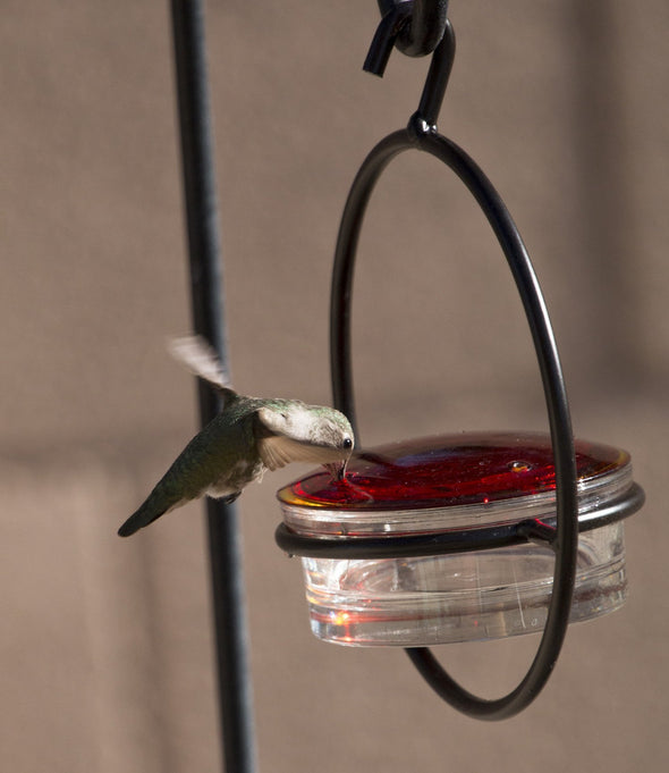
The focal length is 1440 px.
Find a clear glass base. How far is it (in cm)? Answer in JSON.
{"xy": [459, 593], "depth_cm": 44.6}
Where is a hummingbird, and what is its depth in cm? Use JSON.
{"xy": [243, 443], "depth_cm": 48.7}
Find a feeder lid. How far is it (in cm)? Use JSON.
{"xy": [450, 484], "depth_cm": 43.4}
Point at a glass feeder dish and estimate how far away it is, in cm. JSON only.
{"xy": [464, 514], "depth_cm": 41.9}
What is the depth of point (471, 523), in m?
0.419
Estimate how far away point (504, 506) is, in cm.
42.0
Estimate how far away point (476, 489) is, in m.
0.426
